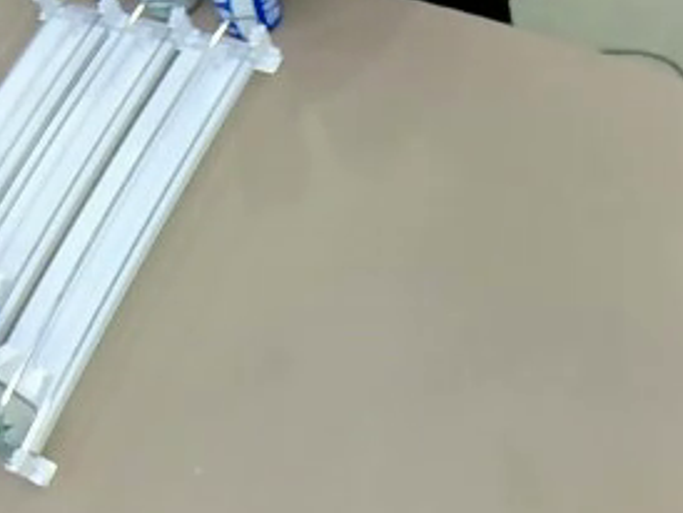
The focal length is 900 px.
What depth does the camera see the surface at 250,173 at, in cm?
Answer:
67.6
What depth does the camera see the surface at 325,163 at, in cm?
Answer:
66.9
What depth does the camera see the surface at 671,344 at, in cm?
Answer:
57.0
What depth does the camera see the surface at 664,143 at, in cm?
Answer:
63.7
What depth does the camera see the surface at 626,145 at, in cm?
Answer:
64.0
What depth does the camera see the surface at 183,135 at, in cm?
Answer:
69.5
